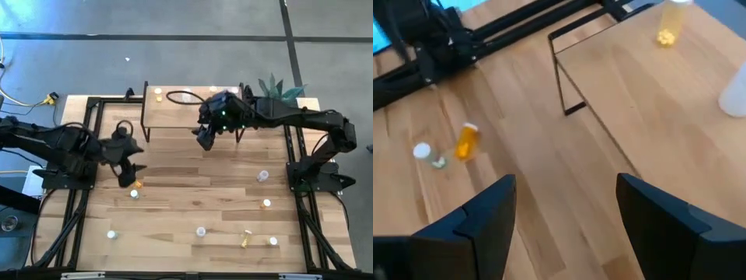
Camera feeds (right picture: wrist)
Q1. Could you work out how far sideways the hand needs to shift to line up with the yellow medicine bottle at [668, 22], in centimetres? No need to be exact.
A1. 13 centimetres right, approximately.

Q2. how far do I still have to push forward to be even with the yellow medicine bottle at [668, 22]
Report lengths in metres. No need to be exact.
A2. Something like 0.22 metres.

